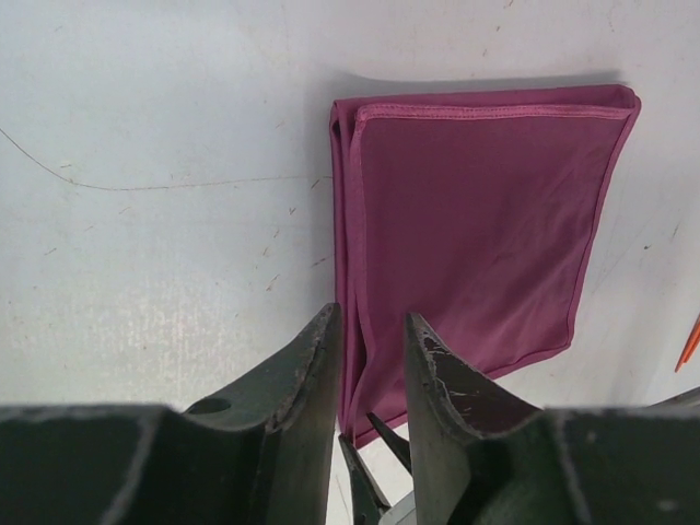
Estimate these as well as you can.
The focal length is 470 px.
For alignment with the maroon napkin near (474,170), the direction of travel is right.
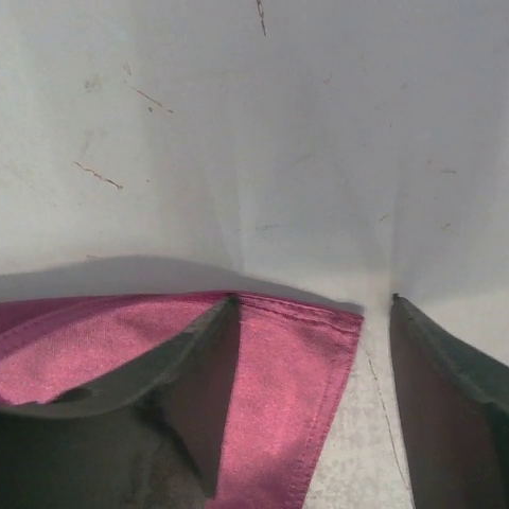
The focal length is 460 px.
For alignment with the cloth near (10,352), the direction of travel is left.
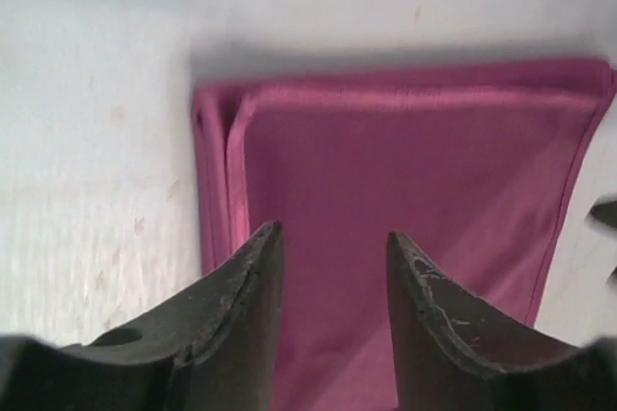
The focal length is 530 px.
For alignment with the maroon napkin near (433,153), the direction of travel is right.
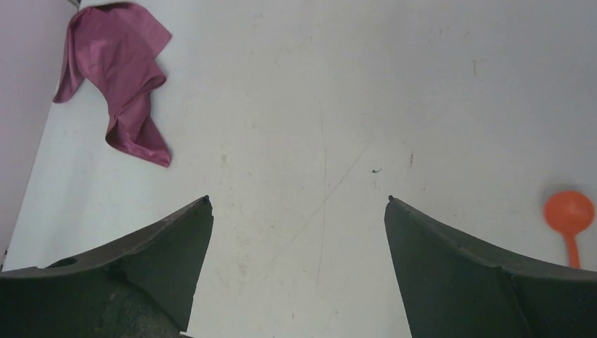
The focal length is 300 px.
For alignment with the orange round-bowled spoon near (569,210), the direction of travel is right.
